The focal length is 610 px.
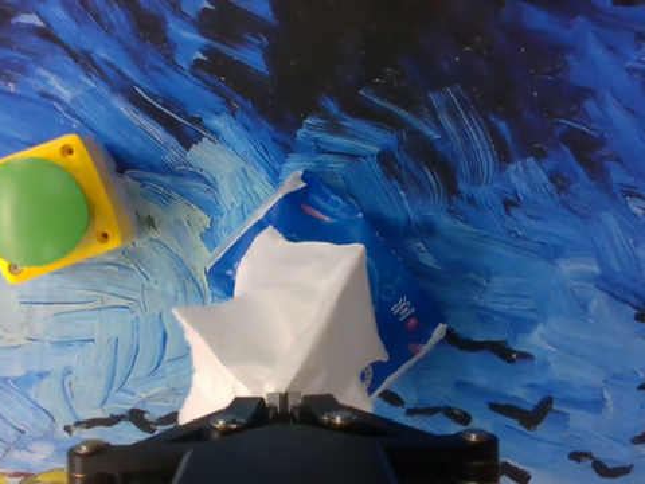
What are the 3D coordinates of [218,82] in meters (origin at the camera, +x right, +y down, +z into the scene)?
(-0.071, -0.108, 0.408)

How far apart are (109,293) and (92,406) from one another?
80 millimetres

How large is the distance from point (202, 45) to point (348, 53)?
3.92 inches

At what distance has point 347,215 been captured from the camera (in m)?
0.391

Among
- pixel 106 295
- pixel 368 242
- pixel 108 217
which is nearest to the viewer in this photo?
pixel 108 217

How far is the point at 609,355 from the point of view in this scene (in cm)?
45.2

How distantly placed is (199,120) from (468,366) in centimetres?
25.6

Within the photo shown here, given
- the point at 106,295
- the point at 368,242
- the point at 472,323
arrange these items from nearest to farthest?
the point at 368,242 → the point at 106,295 → the point at 472,323

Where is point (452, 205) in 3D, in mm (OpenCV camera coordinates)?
(91, -26, 431)

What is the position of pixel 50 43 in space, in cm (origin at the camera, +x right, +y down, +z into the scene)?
(-18.0, -13.1, 39.5)

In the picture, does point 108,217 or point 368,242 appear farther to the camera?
point 368,242

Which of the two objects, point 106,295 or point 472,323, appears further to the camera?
point 472,323

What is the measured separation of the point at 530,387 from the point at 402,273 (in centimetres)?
14.2

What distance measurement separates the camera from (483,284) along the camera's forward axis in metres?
0.438

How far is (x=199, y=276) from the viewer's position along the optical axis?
0.417 metres

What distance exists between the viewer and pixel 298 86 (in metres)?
0.414

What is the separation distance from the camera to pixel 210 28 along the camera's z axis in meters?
0.405

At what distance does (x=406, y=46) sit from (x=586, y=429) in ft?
0.997

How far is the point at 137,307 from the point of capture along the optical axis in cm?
41.4

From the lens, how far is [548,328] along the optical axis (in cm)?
44.6

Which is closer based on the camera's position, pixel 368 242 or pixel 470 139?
pixel 368 242

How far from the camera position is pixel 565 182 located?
438 millimetres

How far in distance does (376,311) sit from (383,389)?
0.174ft
